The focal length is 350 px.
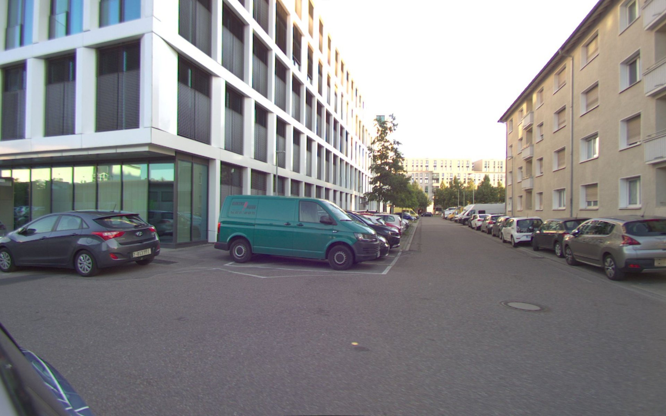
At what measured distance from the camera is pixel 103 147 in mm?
11806

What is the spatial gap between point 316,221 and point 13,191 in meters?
13.7

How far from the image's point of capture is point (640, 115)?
15.8 metres

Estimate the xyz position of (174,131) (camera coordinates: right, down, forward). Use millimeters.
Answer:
(-5344, -2560, 12059)

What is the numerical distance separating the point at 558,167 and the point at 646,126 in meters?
10.8

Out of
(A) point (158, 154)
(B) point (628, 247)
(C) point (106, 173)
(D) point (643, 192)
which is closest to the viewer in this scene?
(B) point (628, 247)

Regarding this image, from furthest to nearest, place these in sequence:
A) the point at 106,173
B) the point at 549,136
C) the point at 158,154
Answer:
the point at 106,173 → the point at 549,136 → the point at 158,154

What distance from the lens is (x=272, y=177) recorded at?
19.7 meters

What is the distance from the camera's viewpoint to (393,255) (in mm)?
13640

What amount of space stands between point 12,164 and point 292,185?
14190 millimetres

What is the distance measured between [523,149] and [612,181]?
1494cm

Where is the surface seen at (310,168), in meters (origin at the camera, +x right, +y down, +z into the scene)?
(-1.34, -2.93, 27.26)

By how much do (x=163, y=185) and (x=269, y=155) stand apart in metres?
18.7

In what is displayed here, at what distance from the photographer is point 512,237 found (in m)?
17.9

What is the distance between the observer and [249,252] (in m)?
9.87

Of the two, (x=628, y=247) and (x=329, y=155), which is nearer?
(x=628, y=247)

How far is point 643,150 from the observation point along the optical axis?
1506 centimetres

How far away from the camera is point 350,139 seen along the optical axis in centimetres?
4078

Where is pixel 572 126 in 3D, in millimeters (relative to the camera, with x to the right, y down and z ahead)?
(15507, -4965, 21969)

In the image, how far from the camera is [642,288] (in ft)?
25.6

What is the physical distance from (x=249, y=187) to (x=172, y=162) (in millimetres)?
3914

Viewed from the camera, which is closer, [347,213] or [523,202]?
[347,213]

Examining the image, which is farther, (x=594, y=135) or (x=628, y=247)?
(x=594, y=135)
